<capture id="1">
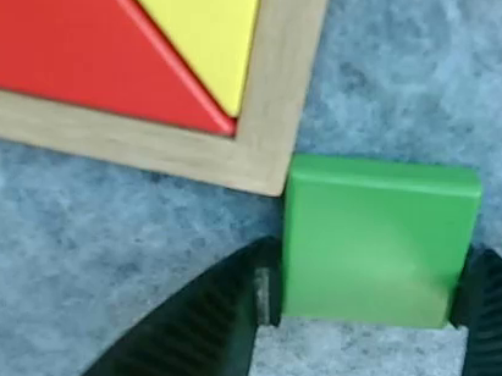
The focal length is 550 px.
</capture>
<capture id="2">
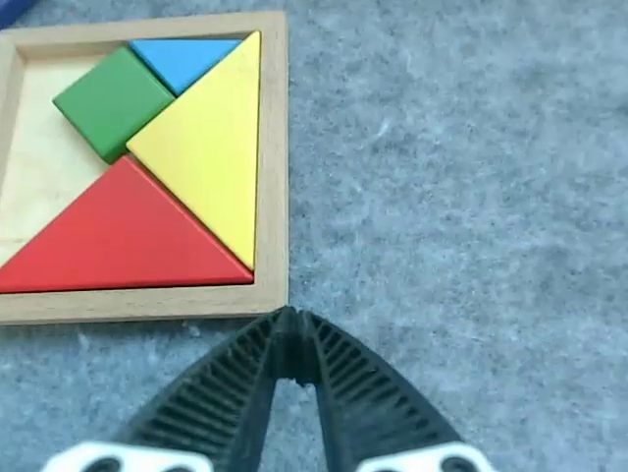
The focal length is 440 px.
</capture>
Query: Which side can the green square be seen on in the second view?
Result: left
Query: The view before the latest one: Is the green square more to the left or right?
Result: right
